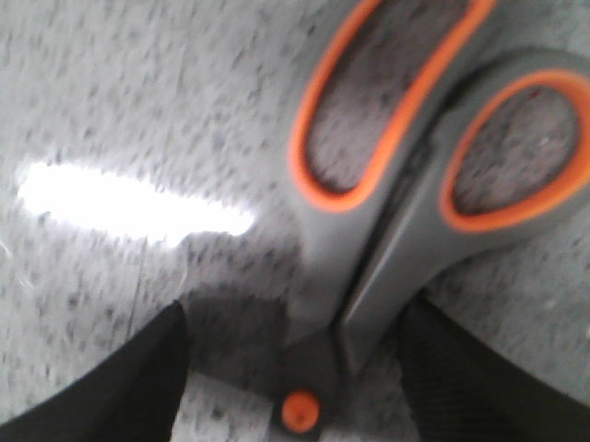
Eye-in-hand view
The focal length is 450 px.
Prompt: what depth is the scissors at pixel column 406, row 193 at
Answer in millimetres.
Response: 111

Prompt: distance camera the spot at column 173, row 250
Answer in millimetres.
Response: 116

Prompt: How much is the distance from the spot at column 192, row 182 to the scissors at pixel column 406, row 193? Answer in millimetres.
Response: 53

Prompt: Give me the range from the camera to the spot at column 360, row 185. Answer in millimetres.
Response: 110

